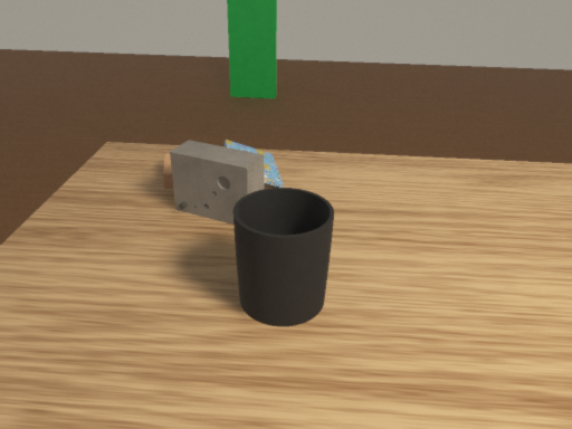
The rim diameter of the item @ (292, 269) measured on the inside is 9 centimeters.
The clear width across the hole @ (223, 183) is 2 centimeters.
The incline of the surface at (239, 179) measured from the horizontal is 90 degrees.
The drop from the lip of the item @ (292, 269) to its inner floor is 10 centimeters.
